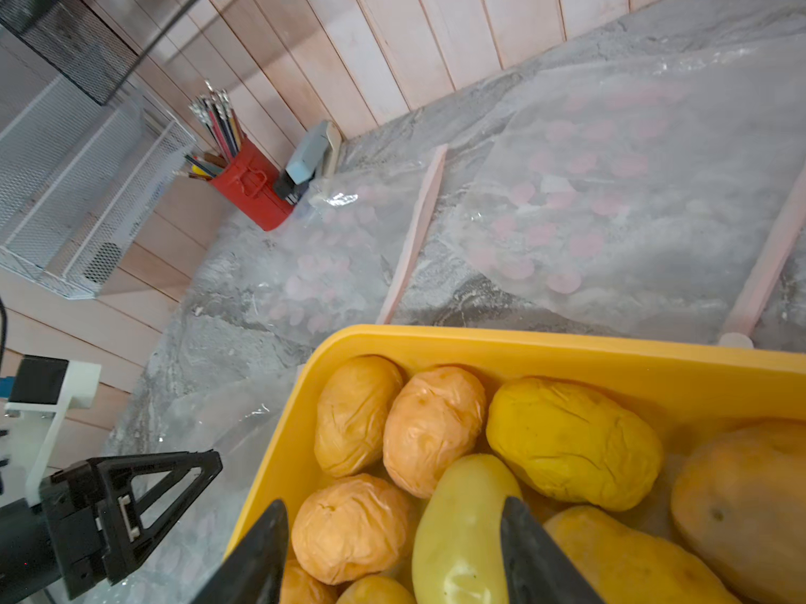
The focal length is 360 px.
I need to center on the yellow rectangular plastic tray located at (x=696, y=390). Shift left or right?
Right
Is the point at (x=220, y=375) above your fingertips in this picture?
Yes
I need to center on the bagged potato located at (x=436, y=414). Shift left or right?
Right
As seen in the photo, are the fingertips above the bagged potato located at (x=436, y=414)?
No
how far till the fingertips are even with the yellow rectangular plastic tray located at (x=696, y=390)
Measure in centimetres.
7.6 centimetres
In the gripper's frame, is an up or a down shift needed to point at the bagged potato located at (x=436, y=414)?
Down
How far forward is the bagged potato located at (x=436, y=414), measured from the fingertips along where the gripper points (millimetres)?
117 millimetres
